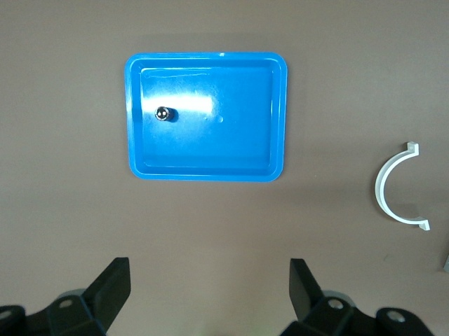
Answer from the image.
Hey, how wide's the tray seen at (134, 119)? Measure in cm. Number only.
33.4
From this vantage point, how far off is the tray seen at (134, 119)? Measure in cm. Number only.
58.5
